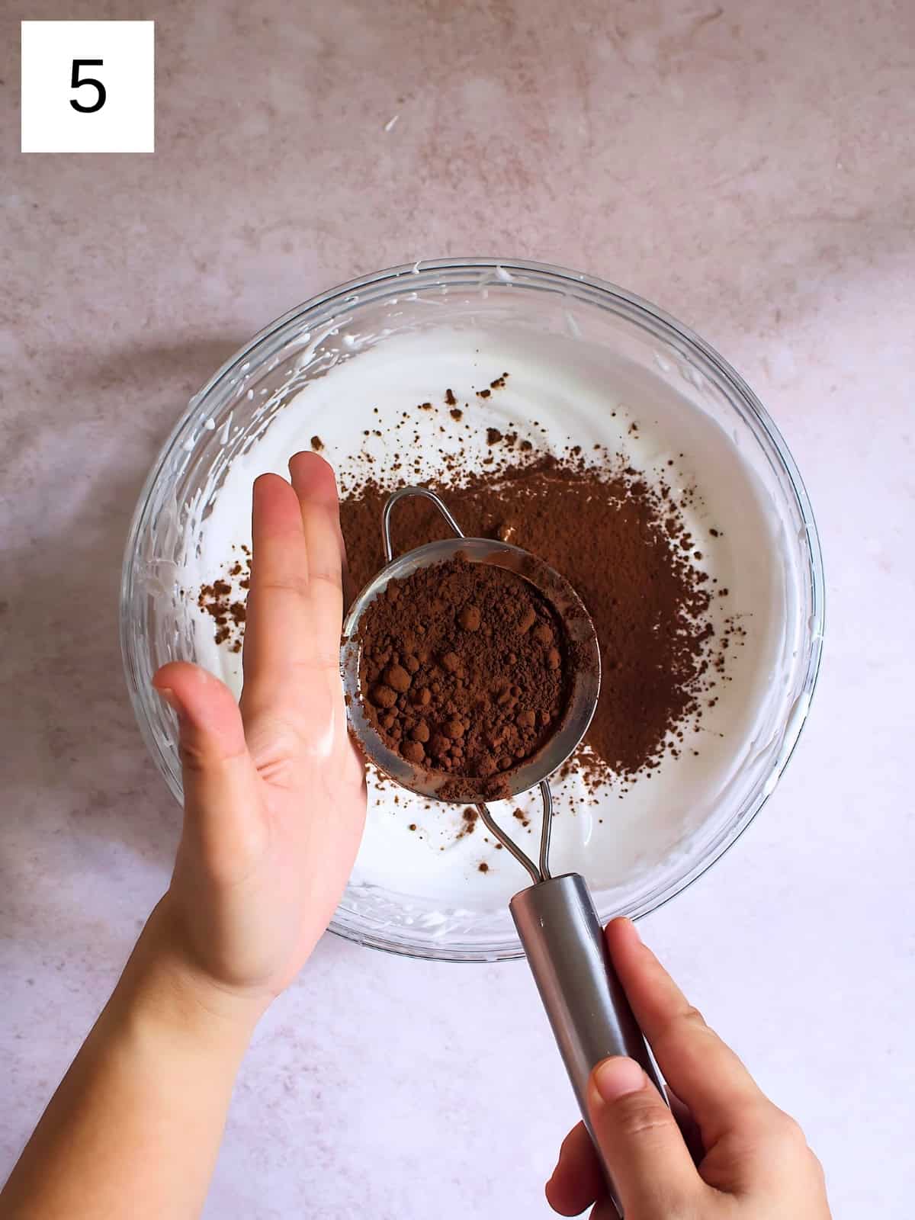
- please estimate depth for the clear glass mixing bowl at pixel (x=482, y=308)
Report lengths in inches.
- 16.4 inches
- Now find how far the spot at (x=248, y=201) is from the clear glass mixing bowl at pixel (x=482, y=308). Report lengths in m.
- 0.088 meters
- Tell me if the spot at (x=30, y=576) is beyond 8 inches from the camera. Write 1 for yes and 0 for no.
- 1
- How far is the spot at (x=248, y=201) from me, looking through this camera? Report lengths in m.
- 0.408 meters
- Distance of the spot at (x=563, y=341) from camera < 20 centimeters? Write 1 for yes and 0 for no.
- 0
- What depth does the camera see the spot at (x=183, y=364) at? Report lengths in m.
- 0.410 meters
